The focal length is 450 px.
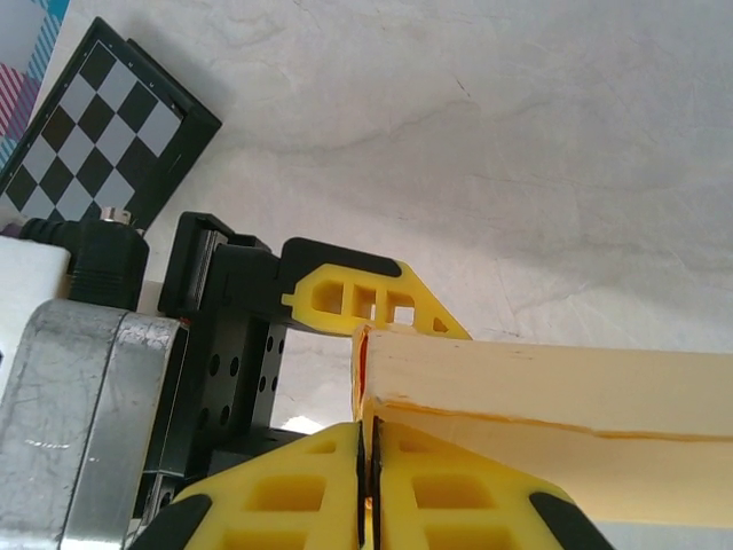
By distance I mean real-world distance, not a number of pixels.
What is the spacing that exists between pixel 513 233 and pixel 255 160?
244 mm

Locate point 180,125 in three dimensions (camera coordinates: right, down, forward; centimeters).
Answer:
(-16.6, -13.8, 41.0)

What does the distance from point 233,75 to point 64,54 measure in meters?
0.26

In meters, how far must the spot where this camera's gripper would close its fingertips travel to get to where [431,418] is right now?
0.01

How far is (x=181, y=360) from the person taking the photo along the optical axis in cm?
13.4

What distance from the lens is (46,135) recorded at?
1.569 feet

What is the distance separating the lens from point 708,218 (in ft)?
0.95

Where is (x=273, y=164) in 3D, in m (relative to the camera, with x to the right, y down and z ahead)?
(-0.082, -0.104, 0.417)

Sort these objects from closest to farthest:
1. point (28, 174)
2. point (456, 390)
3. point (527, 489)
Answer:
point (527, 489) → point (456, 390) → point (28, 174)

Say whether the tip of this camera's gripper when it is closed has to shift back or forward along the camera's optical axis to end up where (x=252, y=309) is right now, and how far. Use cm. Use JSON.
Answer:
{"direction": "forward", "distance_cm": 4.6}

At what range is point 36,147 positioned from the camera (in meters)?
0.48

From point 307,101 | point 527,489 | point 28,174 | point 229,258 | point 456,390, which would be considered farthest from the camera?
point 28,174

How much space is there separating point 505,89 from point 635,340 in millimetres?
206

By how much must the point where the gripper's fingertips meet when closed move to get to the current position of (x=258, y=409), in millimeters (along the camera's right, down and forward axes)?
(-41, 17, 82)

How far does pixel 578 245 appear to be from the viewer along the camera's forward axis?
317mm

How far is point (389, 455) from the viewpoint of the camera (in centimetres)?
7.4

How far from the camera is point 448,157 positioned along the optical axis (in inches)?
14.05

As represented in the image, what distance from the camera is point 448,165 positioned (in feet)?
1.17

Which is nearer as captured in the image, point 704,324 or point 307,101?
point 704,324

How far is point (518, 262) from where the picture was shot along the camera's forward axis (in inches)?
13.02

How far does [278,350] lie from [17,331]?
123 mm

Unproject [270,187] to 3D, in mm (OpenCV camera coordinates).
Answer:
(-83, -83, 416)

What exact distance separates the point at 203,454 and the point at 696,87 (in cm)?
36.6

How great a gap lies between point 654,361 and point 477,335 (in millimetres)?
232

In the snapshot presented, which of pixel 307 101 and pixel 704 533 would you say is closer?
pixel 704 533

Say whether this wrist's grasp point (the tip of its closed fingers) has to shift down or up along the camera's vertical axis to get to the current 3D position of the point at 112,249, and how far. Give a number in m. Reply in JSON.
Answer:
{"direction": "up", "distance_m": 0.040}

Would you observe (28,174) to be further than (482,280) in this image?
Yes
